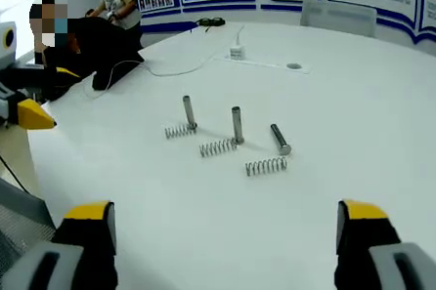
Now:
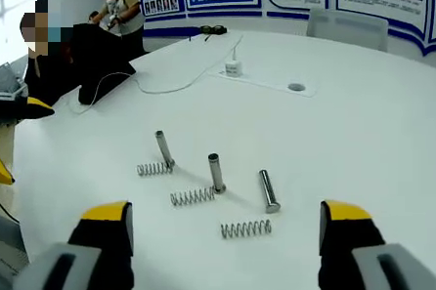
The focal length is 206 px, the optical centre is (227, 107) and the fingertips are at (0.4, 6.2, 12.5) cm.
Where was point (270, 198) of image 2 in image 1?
[282, 142]
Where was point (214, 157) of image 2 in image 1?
[236, 109]
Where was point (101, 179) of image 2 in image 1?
[129, 145]
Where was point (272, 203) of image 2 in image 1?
[284, 145]
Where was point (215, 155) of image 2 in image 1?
[237, 108]
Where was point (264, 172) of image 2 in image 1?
[274, 126]
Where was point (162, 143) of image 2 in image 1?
[188, 106]
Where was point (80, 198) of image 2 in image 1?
[110, 165]
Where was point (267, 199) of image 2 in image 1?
[279, 146]
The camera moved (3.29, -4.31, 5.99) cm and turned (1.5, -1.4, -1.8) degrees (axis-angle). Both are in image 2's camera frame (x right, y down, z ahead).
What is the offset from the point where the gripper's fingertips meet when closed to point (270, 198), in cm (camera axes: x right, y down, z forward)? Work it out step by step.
In image 1: (282, 142)
Lens distortion: too large to triangulate
Depth ≈ 21.0 cm
Right of the camera ≈ 4.8 cm
Down from the camera ≈ 10.2 cm
From the fingertips = (right, down, depth) − fingertips = (4.8, 10.2, 21.0) − (0.4, 6.2, 12.5) = (4.4, 4.0, 8.5) cm
If I closed now, would that point be between the fingertips? no
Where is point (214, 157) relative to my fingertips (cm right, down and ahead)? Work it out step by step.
In image 1: (236, 109)
Lens distortion: small
Corrected for the turn = (236, 109) rotated by (-1.5, 1.4, 1.8) degrees = (241, 115)
Disparity in y = 115 − 157 = -42 px
Pixels from centre = 115 − 107 = 8 px
Depth = (focal length × move down − pixels from centre × move ahead) / disparity = (206 × (-4.31) − 8 × 5.99) / (-42) = (-887.86 − 47.92) / (-42) = -935.78 / (-42) = 22.3 cm
Right of the camera ≈ -1.4 cm
Down from the camera ≈ 5.6 cm
From the fingertips = (right, down, depth) − fingertips = (-1.4, 5.6, 22.3) − (0.4, 6.2, 12.5) = (-1.8, -0.6, 9.8) cm
If I closed now, would that point be between the fingertips? no
